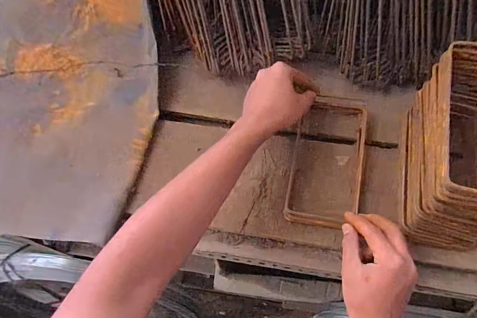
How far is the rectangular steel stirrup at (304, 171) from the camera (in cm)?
50.0
